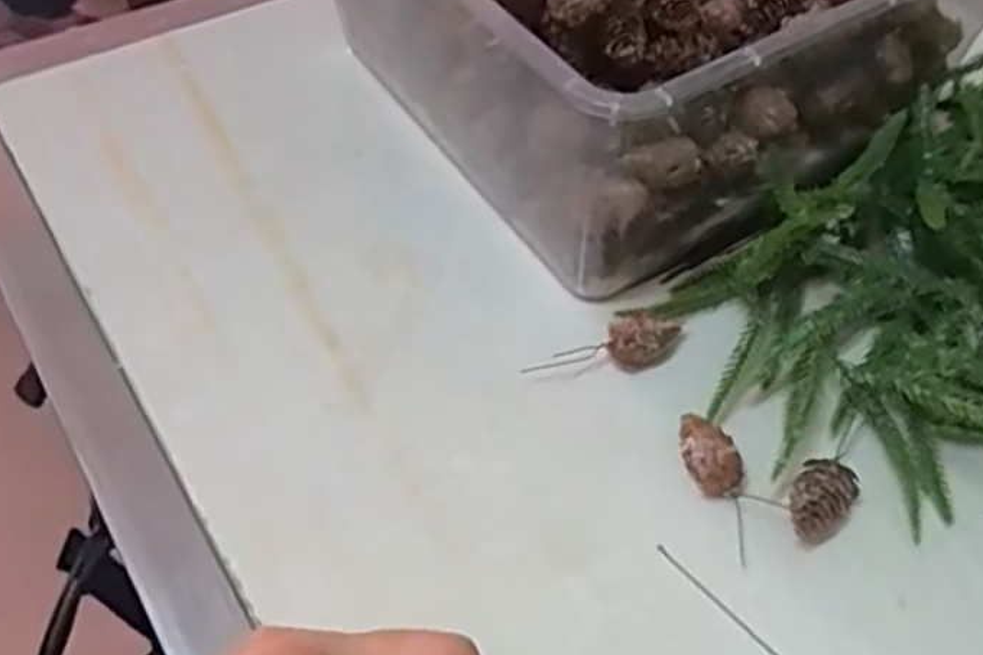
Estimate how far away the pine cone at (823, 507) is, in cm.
38.1
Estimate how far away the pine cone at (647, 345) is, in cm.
43.0
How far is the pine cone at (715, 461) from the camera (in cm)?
39.4
